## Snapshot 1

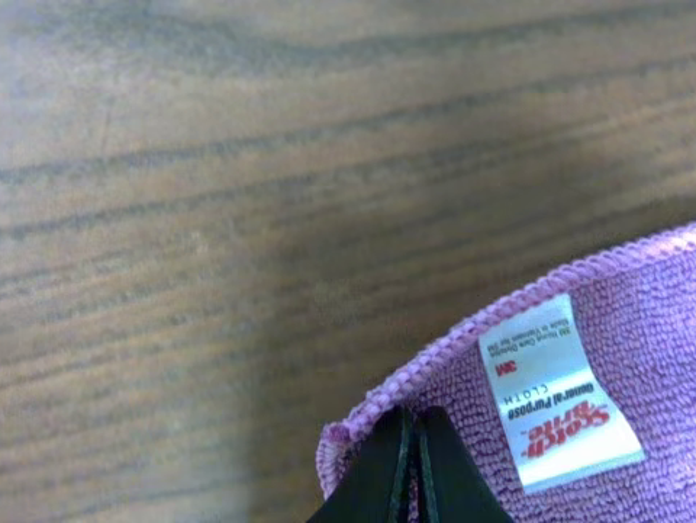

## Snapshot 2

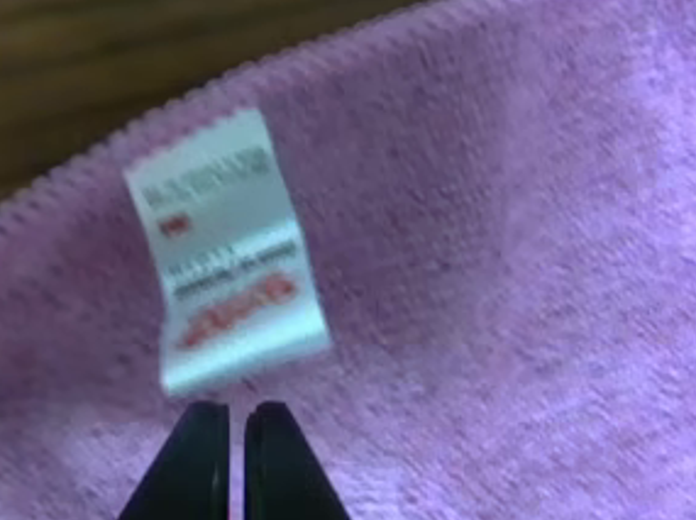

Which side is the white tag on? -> left
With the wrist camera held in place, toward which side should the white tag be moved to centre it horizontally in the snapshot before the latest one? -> left
